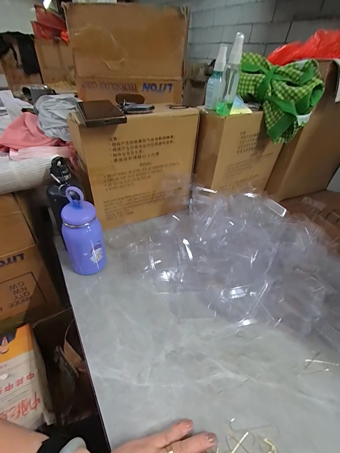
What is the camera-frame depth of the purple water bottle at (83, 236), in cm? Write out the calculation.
Edge pixels: (71, 186), (91, 275)
Physical span parallel to the image plane ≈ 17.8 cm
Span in pixels = sqrt((91 - 71)^2 + (275 - 186)^2) = 91 px
Focal length ≈ 210 px
Depth = focal length * physical span / span in pixels = 210 * 17.8 / 91 = 41.1 cm
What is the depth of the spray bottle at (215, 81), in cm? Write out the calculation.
Edge pixels: (221, 44), (209, 109)
Physical span parallel to the image plane ≈ 14.7 cm
Span in pixels = sqrt((221 - 209)^2 + (109 - 44)^2) = 66 px
Depth = focal length * physical span / span in pixels = 210 * 14.7 / 66 = 46.8 cm
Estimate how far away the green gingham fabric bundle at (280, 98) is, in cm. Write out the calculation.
Edge pixels: (285, 64), (285, 143)
Physical span parallel to the image plane ≈ 19.0 cm
Span in pixels = 143 - 64 = 79 px
Depth = focal length * physical span / span in pixels = 210 * 19.0 / 79 = 50.5 cm
